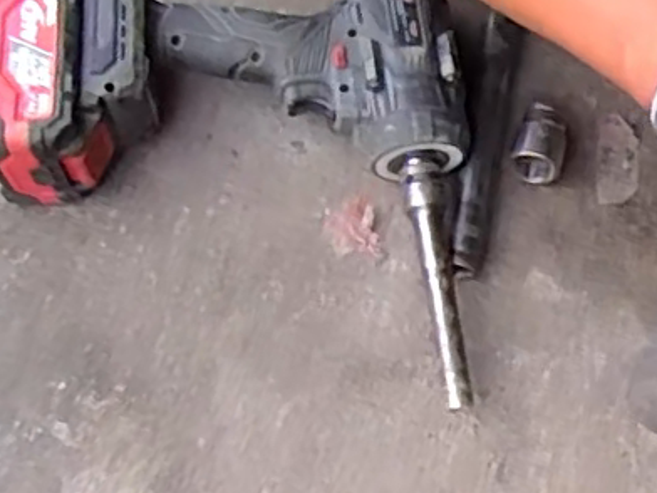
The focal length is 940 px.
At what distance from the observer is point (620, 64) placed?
28.9cm

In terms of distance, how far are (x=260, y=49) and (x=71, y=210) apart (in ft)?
0.439

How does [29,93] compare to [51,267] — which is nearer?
[29,93]

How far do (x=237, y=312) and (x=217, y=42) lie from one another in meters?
0.141

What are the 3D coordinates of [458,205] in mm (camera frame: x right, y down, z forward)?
(69, -22, 498)

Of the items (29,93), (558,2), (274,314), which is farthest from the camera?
(274,314)

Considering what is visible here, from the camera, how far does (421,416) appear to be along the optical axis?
479 mm

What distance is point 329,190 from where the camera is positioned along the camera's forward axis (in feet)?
1.695

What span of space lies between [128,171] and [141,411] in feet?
0.421

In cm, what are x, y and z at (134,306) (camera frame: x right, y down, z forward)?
(-10.0, 3.1, 49.5)

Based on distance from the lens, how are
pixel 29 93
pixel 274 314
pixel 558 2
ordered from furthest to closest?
1. pixel 274 314
2. pixel 29 93
3. pixel 558 2

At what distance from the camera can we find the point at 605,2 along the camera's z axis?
291mm

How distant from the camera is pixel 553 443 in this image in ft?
1.551

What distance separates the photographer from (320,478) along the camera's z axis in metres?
0.469

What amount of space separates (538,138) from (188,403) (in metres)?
0.231

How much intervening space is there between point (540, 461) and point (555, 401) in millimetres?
32

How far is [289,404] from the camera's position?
48.0cm

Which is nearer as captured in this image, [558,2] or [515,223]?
[558,2]

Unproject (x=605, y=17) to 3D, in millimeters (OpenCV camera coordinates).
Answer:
(88, -73, 292)

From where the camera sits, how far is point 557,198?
0.517m

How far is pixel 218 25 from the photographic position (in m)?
0.488

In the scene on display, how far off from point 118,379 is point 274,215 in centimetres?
11.7
